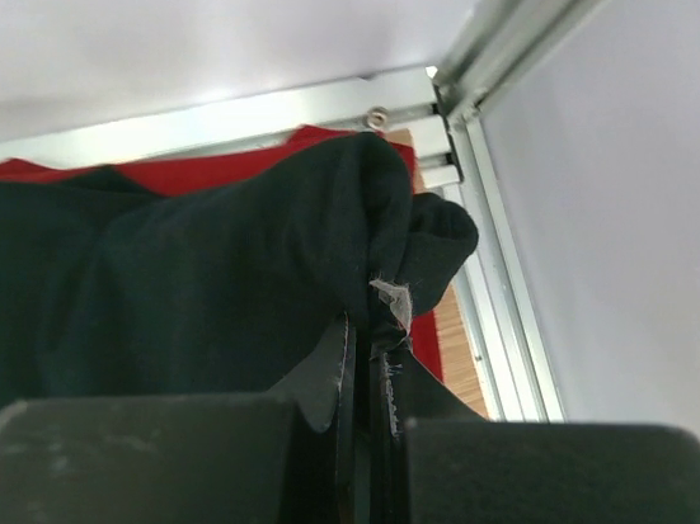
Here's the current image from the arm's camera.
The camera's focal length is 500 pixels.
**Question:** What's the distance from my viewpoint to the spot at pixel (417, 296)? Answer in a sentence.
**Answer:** The depth is 127 mm.

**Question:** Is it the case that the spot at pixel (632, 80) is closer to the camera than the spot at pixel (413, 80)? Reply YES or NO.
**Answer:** YES

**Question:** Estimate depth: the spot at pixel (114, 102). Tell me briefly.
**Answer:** 238 mm or so.

